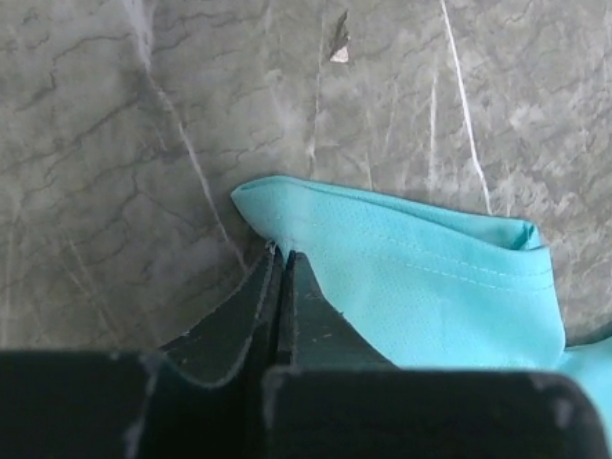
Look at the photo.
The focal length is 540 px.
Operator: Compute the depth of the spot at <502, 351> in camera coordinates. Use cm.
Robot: The depth is 21.2 centimetres.
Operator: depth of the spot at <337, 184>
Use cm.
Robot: Around 16.6 centimetres.
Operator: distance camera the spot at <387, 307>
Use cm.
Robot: Depth: 18.2 centimetres.
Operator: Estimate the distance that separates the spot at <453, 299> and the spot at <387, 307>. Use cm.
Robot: Roughly 2.9 centimetres.
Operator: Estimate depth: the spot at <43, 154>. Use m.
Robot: Depth: 0.123 metres.
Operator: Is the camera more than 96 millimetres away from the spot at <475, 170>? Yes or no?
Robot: Yes
